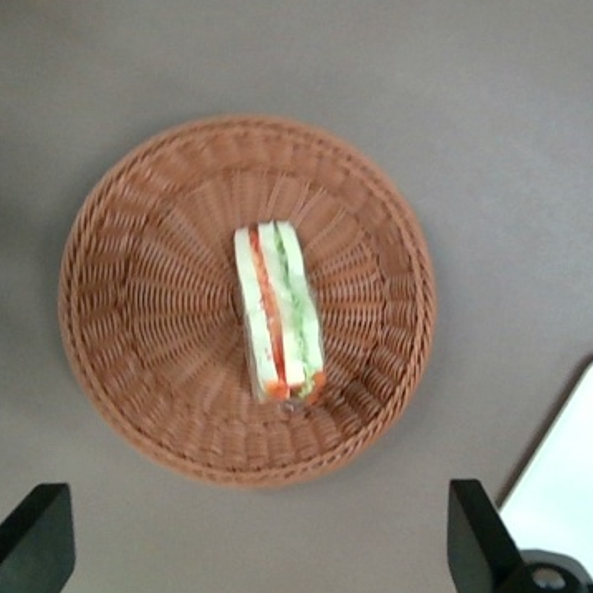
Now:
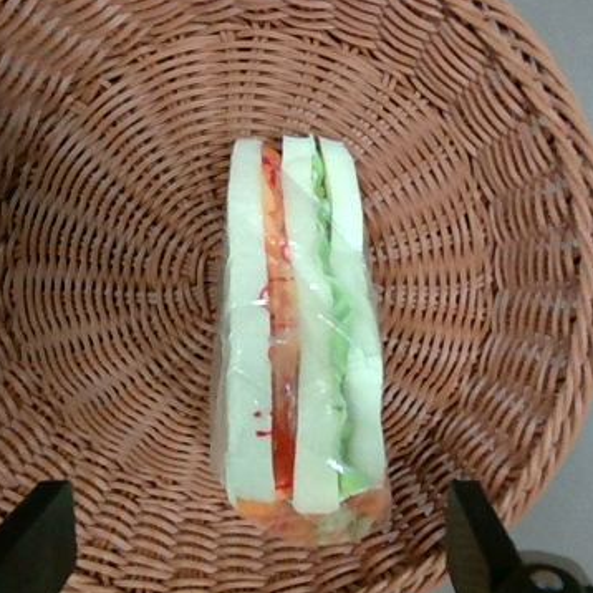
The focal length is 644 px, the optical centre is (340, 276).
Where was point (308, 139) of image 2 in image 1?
[271, 224]
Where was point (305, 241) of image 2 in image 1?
[276, 275]
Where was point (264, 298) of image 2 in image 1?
[261, 304]
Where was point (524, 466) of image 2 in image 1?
[408, 363]
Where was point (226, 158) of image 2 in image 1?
[231, 240]
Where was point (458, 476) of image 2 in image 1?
[382, 378]
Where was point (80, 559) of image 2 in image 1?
[198, 457]
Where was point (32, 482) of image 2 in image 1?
[165, 425]
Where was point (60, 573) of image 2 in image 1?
on the gripper
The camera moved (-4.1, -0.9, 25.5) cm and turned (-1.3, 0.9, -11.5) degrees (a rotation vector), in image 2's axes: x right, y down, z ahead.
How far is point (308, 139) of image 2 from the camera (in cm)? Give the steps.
Match in image 1: (271, 224)
Lens distortion: small
Without the rotation = (271, 224) rotated by (1.3, -0.9, 11.5) degrees = (274, 195)
Shift in y = 195 − 139 = 56 px
Pixels from centre = 195 − 276 = -81 px
Depth = (focal length × move down − pixels from centre × move ahead) / shift = (644 × (-0.9) − (-81) × 25.5) / 56 = (-579.6 − (-2065.5)) / 56 = 1485.9 / 56 = 26.5 cm
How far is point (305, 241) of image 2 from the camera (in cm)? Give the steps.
Match in image 1: (276, 275)
Lens distortion: small
Without the rotation = (276, 275) rotated by (1.3, -0.9, 11.5) degrees = (269, 247)
Shift in x = 269 − 305 = -36 px
Pixels from centre = 269 − 340 = -71 px
Depth = (focal length × move right − pixels from centre × move ahead) / shift = (644 × (-4.1) − (-71) × 25.5) / (-36) = (-2640.4 − (-1810.5)) / (-36) = -829.9 / (-36) = 23.1 cm
